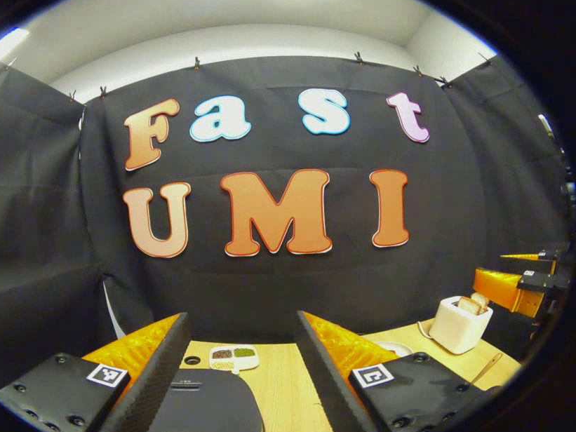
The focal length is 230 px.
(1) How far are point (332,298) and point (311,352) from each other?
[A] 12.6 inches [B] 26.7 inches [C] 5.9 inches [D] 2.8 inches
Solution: B
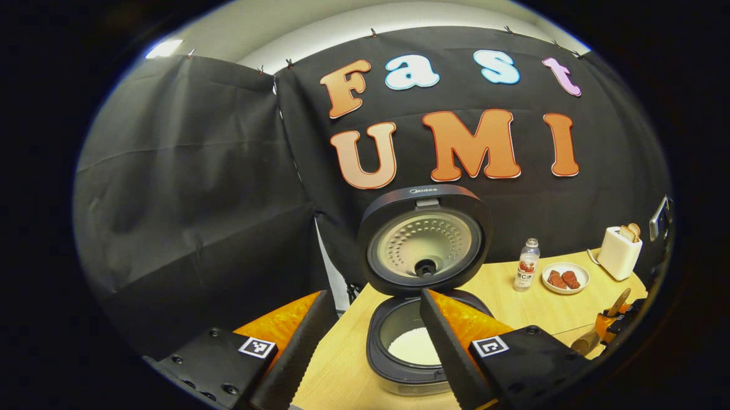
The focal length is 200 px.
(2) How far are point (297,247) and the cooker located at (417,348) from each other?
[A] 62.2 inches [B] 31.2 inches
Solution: B
